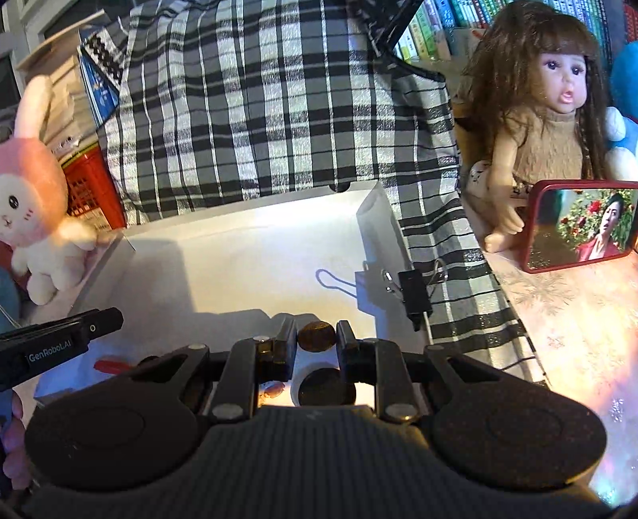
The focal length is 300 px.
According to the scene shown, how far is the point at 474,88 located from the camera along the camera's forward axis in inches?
9.03

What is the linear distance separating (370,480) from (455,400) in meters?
0.03

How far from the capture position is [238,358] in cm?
7.9

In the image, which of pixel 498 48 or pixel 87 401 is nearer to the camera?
pixel 87 401

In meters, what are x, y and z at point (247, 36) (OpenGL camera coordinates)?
(-0.070, 0.219, -0.236)

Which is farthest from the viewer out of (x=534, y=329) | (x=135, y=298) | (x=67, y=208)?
(x=67, y=208)

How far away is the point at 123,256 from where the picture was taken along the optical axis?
29.8cm

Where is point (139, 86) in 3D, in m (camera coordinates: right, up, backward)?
(-0.203, 0.192, -0.259)

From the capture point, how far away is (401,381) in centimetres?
6.8

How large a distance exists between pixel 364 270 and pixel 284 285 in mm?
65

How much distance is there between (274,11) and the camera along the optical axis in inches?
8.74

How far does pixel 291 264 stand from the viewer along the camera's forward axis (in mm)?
255

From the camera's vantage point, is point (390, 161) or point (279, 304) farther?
point (390, 161)

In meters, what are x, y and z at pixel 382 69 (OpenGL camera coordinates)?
(0.064, 0.176, -0.240)

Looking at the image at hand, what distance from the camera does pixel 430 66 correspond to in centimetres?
29.4

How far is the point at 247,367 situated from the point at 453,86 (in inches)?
13.69

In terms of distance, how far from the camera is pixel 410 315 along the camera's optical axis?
160mm

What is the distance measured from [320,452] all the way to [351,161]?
0.897 ft

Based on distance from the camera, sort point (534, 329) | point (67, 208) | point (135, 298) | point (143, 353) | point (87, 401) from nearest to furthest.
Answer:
point (87, 401) → point (534, 329) → point (143, 353) → point (135, 298) → point (67, 208)

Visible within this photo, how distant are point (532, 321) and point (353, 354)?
162mm

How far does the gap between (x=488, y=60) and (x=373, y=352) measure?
0.876ft

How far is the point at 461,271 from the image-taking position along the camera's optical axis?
21.2 centimetres

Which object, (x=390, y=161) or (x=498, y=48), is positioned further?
(x=390, y=161)
